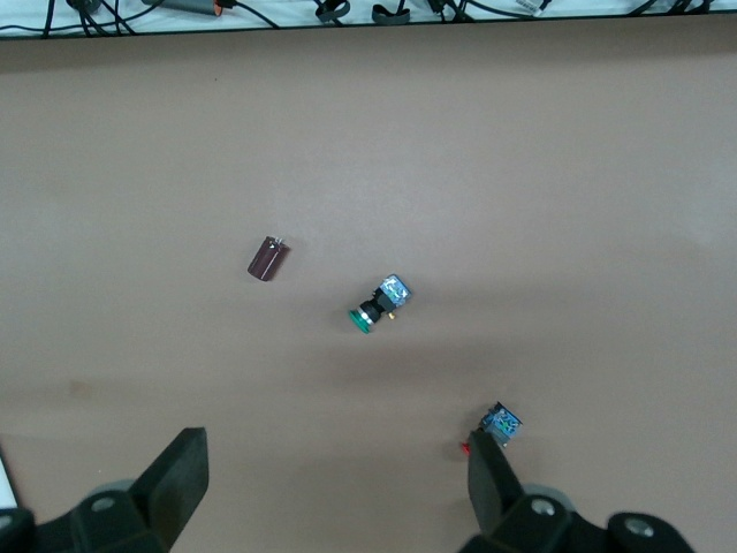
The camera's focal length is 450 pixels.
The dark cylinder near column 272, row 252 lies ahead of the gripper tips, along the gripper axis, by 0.399 m.
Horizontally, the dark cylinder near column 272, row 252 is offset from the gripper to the left.
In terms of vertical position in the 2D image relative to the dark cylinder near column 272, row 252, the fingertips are further down.
